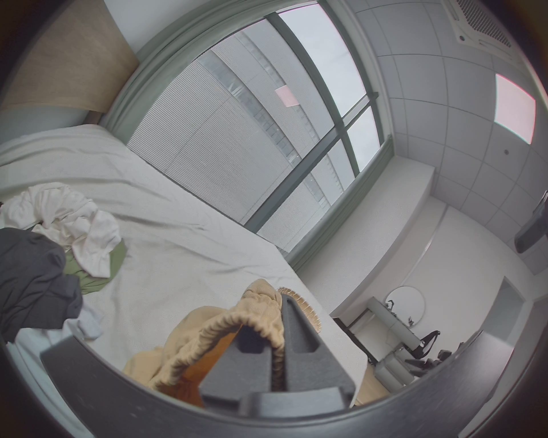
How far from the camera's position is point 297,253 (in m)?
1.922

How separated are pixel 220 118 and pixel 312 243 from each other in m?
1.782

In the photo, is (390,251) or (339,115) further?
(390,251)

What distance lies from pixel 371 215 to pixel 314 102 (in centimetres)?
168.8

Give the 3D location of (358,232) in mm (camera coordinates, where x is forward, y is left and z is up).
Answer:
(1931, -1229, -190)

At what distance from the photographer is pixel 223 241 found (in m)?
0.819

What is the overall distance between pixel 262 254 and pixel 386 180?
2.299 metres

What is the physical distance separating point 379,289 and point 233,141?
2.829 meters

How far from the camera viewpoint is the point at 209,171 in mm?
1160

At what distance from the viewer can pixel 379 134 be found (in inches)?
73.92

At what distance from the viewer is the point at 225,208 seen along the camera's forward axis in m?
1.389

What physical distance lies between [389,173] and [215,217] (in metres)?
2.674

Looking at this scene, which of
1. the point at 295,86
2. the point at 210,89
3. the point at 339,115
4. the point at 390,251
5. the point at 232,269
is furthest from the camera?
the point at 390,251

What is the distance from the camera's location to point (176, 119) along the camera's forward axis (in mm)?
836

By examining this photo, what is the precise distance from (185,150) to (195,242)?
830 millimetres

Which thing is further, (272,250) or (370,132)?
(370,132)

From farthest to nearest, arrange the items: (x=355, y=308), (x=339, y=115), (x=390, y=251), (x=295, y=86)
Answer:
(x=355, y=308) → (x=390, y=251) → (x=339, y=115) → (x=295, y=86)

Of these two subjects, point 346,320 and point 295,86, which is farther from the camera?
point 346,320

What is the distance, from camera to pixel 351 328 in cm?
183.7

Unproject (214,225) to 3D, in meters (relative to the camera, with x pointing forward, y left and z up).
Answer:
(0.893, 0.370, -0.042)

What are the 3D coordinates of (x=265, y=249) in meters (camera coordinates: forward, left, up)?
(1.355, 0.074, -0.277)

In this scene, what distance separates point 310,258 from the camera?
205.7 cm

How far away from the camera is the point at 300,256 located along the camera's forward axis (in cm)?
197.2
